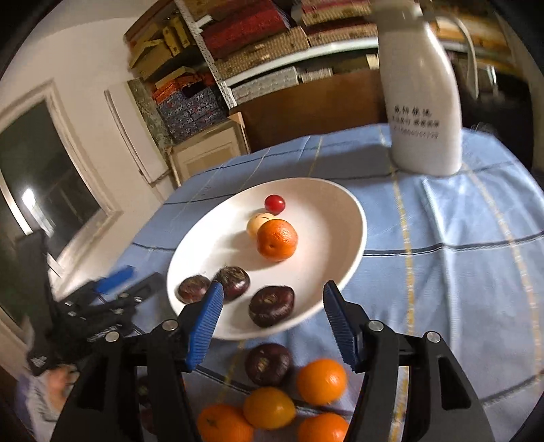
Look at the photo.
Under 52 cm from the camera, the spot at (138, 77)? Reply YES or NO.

NO

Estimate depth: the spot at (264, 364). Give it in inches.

5.8 in

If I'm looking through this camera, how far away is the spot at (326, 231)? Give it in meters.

0.254 m

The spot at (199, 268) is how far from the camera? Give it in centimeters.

28.5 cm

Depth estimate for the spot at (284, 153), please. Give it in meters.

0.521 m

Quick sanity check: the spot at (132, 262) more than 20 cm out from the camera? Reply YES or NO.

YES

